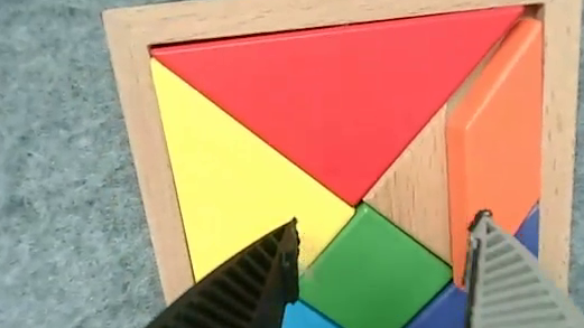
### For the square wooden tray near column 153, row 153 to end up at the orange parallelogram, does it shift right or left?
right

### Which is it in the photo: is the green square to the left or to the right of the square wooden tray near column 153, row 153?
right

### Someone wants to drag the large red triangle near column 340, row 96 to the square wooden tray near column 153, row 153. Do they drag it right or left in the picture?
left

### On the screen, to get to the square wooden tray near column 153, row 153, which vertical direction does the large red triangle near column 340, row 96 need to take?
down

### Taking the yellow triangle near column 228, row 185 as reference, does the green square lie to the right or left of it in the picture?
right

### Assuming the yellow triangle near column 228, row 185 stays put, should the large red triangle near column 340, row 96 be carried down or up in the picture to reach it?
down

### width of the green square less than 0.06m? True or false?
true

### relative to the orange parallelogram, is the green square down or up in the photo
down

